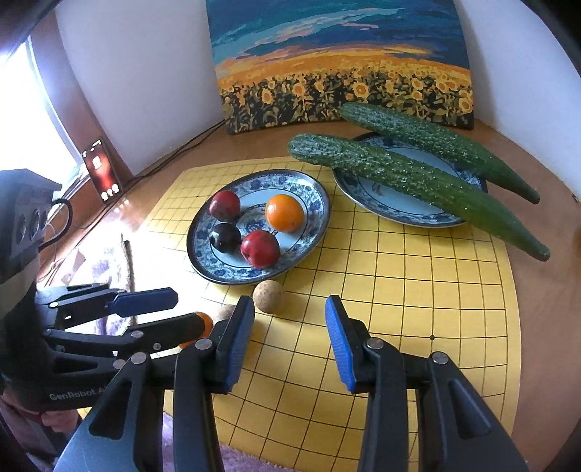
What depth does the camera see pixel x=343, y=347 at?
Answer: 8 centimeters
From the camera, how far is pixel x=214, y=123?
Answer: 47 centimeters
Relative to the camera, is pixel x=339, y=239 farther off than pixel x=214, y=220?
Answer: no
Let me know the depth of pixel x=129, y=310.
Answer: 13 centimeters
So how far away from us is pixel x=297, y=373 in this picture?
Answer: 13 centimeters
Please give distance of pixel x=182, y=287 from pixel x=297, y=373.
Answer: 14 centimeters
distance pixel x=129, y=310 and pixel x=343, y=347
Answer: 15 centimeters
